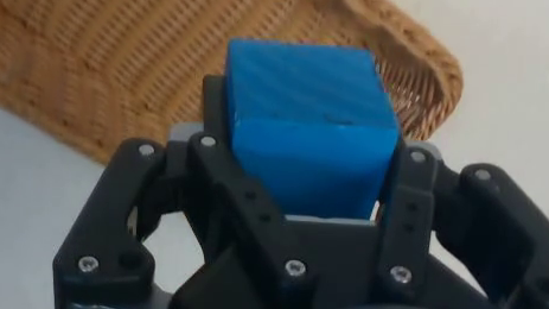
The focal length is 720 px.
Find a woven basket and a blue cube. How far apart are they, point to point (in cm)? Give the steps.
Woven basket: pixel (89, 27), depth ≈ 45.5 cm
Blue cube: pixel (311, 112), depth ≈ 18.2 cm
Offset across the image ≈ 13.7 cm
Depth offset = 45.5 - 18.2 = 27.3 cm
Straight-line distance = √(offset across the image² + depth offset²) = √(13.7² + 27.3²) = 30.5 cm
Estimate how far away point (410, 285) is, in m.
0.135
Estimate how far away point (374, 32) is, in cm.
44.6
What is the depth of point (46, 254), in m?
0.605
